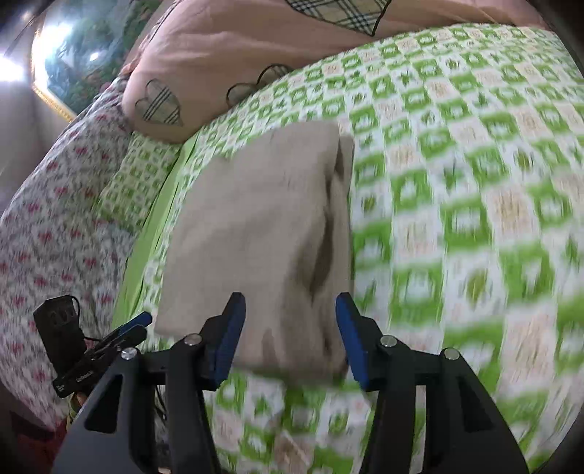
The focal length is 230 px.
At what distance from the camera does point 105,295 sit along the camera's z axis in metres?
0.50

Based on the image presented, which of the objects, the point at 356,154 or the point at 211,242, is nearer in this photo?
the point at 211,242

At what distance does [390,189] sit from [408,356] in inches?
6.48

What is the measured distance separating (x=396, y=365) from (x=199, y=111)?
709mm

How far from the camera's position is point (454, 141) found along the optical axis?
0.16m

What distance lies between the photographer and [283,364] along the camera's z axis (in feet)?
0.43

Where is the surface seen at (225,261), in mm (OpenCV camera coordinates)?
(-58, 18, 199)

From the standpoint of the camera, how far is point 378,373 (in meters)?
0.06

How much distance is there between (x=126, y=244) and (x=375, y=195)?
2.535ft

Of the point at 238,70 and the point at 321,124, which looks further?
the point at 238,70

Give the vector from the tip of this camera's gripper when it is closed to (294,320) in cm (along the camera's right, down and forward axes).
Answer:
(0.2, 1.5, 1.4)

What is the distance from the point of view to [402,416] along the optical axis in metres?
0.04

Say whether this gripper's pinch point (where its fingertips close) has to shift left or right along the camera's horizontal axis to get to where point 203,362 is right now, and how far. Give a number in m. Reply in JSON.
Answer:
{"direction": "left", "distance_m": 0.032}

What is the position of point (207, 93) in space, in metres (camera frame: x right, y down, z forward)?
(-0.221, -0.399, 0.483)

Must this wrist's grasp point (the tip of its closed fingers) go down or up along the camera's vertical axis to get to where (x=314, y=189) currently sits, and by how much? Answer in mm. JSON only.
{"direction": "up", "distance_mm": 80}

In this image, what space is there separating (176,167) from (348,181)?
64.0 centimetres

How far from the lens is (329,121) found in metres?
0.24

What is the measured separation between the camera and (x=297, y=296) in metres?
0.15

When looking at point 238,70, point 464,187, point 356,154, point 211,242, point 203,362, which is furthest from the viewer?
point 238,70

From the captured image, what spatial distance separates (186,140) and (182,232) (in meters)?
0.58

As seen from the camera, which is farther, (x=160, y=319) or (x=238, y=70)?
(x=238, y=70)

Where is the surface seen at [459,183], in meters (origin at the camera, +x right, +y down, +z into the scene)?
(0.137, -0.047, 0.140)

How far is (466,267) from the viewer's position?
11.2 cm

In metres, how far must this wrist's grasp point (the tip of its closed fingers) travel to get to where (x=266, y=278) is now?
0.04

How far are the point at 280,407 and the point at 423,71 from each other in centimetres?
42.5

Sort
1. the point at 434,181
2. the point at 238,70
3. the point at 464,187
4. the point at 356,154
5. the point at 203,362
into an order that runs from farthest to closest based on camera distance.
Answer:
1. the point at 238,70
2. the point at 356,154
3. the point at 434,181
4. the point at 464,187
5. the point at 203,362

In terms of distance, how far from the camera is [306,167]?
20.4 cm
